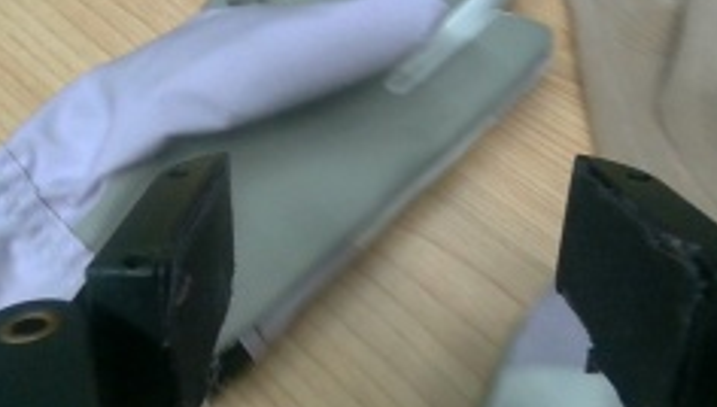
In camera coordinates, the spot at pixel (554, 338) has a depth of 19.3 cm.
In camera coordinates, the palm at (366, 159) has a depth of 19.0 cm.
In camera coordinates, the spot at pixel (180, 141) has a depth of 18.2 cm.
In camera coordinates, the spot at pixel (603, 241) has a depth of 8.9 cm.
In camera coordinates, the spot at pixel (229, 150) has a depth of 18.8 cm.
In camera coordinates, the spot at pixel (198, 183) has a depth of 8.9 cm.
